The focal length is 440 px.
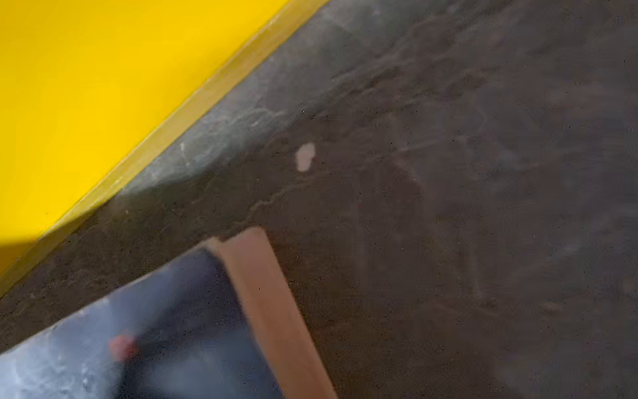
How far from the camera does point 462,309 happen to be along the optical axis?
11.1cm

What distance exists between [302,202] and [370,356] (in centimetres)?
4.1

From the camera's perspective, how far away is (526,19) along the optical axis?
109mm

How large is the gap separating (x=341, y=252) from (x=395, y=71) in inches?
1.76

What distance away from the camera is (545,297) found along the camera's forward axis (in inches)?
4.21

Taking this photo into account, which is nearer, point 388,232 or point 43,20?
point 388,232

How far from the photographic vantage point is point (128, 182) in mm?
143

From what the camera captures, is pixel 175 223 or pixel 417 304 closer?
pixel 417 304

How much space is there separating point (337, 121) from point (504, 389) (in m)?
0.069

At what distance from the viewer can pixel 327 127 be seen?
122mm

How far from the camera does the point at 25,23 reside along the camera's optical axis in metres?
0.146

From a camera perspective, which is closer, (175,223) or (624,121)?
(624,121)

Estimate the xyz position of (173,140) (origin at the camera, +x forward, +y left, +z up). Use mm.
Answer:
(137, 48, 18)

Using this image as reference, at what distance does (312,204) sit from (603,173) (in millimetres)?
61

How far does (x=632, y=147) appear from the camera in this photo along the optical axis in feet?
0.339

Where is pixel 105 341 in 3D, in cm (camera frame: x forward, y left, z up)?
(9.7, 5.1, -3.2)

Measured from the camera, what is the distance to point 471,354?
11.1 cm

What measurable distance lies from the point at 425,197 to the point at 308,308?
40mm

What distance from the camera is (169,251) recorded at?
13.7cm

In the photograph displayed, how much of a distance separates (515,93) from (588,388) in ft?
0.193

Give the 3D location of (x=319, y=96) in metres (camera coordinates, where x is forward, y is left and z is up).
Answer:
(0.123, 0.001, 0.026)
